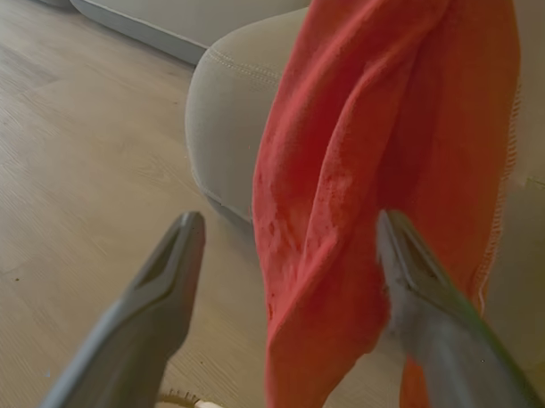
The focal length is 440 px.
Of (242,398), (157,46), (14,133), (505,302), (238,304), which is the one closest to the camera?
(505,302)

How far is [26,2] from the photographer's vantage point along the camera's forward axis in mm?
1765

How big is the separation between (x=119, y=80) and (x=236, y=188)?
31.13 inches

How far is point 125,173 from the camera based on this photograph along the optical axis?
92.6cm

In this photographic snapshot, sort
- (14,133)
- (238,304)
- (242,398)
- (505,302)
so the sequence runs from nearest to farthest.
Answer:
(505,302)
(242,398)
(238,304)
(14,133)

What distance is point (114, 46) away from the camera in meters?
1.436

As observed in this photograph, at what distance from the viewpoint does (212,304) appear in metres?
0.681

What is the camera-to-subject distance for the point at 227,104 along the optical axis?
572mm

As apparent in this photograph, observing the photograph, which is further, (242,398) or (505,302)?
(242,398)

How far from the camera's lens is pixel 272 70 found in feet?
1.729

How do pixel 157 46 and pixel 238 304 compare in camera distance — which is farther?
pixel 157 46

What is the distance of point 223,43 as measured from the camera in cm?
58.4

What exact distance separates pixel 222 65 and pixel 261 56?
0.059 metres

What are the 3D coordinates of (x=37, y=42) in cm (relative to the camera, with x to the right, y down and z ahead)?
(-77.3, -53.5, 144.0)

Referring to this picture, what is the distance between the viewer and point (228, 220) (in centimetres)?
81.7

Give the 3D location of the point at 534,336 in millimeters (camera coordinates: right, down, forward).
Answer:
(277, 141, 451)

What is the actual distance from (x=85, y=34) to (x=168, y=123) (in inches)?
27.31

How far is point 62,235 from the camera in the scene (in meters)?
0.791

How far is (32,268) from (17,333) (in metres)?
0.122

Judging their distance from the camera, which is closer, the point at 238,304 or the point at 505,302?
the point at 505,302

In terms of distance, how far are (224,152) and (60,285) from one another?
0.342 m

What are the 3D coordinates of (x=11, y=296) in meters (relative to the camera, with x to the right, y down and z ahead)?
(-0.397, 0.139, 0.696)

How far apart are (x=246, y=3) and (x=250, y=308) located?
713 millimetres
